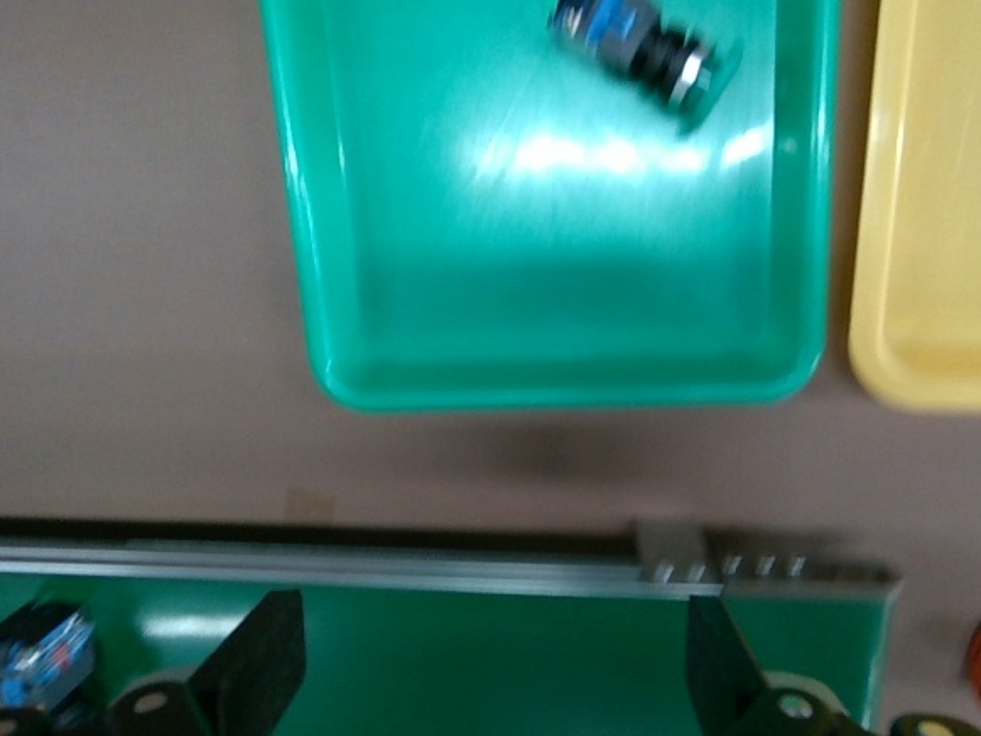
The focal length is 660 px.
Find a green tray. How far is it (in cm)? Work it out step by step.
Pixel: (519, 240)
Opposite edges: (287, 188), (829, 188)
Size in pixels = 829 - 287 = 542 px
Actual size ≈ 24.9 cm
Depth = focal length · actual size / size in pixels = 660 · 24.9 / 542 = 30.3 cm
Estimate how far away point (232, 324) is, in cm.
35.4
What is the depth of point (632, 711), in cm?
31.1
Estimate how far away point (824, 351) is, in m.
0.328
